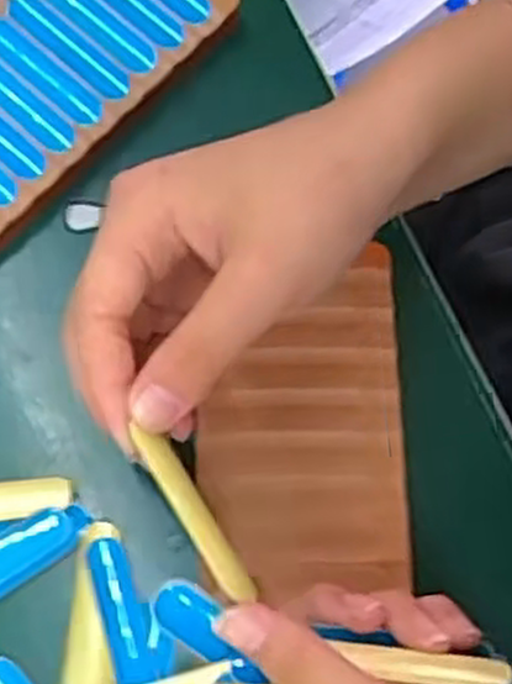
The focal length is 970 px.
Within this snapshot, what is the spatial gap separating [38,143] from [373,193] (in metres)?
0.154

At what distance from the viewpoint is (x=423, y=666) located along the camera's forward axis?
27.8cm

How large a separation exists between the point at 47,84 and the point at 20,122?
1.9cm

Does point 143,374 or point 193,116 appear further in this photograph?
point 193,116

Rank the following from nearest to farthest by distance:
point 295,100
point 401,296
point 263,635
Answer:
1. point 263,635
2. point 401,296
3. point 295,100

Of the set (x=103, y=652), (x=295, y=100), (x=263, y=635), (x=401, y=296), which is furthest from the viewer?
(x=295, y=100)

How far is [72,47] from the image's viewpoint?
39.2 centimetres

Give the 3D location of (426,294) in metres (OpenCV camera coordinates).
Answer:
(0.065, -0.018, 0.378)

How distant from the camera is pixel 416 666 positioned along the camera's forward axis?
0.914 ft

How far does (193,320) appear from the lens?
0.273 m

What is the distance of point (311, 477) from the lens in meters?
0.352

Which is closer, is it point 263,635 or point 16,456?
point 263,635

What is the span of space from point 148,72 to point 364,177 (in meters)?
0.141

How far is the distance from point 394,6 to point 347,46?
0.041m

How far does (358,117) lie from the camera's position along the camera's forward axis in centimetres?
29.8

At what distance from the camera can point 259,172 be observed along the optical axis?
11.12 inches

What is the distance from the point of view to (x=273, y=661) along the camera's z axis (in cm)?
26.2

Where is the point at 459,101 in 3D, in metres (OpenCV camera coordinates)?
(0.065, -0.076, 0.316)

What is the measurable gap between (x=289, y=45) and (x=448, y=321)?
0.138 m

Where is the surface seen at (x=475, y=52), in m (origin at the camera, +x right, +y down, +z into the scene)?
(0.073, -0.096, 0.331)

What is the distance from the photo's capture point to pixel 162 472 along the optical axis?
27.4 cm

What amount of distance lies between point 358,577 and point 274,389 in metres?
0.074

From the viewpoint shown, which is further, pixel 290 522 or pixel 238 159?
pixel 290 522
